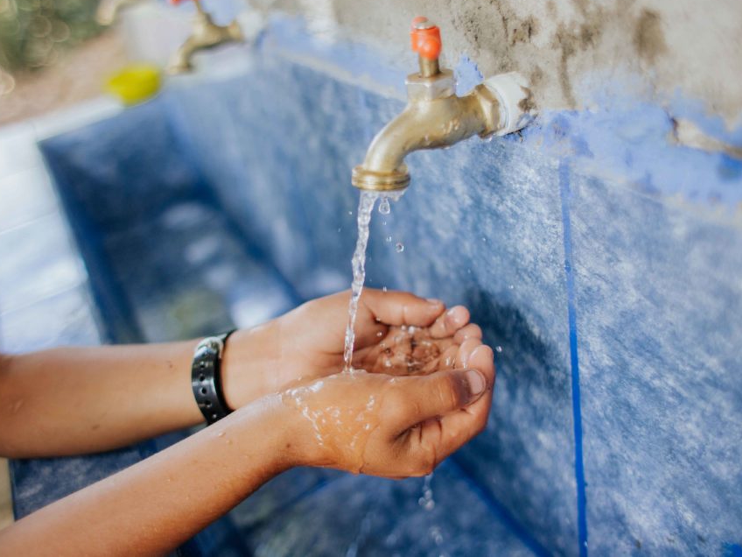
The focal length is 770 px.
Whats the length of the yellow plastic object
About 0.09 metres
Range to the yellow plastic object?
About 1.24 metres
